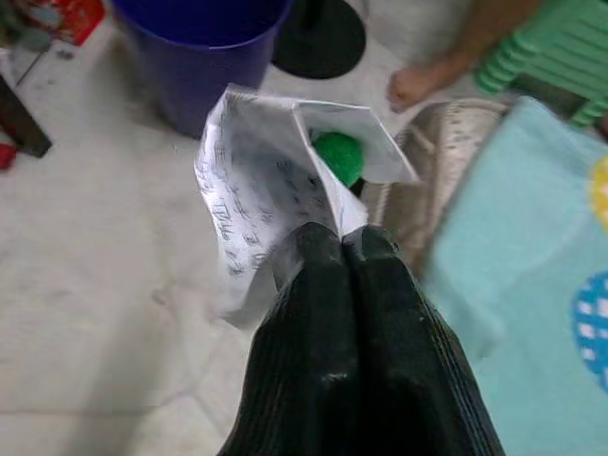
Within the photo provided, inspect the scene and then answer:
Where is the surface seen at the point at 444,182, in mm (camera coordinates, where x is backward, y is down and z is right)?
(-397, -44, 136)

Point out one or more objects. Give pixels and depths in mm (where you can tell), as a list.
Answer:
- crumpled printed paper (257, 189): 122 mm
- purple bin (197, 40)

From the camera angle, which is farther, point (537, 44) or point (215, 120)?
point (537, 44)

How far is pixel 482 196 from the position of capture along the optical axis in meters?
0.38

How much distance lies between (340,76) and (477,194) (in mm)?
673

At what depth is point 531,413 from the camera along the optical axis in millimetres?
323

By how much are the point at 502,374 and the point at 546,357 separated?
0.151 feet

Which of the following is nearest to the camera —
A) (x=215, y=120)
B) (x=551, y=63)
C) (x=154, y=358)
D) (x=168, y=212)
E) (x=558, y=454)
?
(x=215, y=120)

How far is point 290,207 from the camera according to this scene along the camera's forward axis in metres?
0.12

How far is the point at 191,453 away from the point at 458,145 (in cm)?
60.3

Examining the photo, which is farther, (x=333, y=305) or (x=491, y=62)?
(x=491, y=62)

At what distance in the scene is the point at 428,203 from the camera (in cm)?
39.7

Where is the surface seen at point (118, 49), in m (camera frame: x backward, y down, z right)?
(-0.881, -0.385, -0.402)

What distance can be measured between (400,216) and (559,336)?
175 mm

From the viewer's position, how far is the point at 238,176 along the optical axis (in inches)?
4.81

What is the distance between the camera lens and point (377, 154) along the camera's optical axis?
12.7 cm

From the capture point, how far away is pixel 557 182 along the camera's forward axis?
405 mm

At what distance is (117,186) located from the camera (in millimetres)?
798
